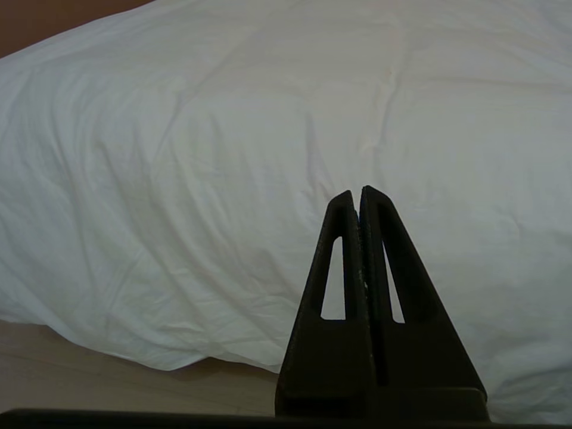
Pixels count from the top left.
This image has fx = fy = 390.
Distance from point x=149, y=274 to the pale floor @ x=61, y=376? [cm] 51.4
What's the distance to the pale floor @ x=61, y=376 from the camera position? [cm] 90.3
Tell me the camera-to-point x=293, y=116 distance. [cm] 52.4
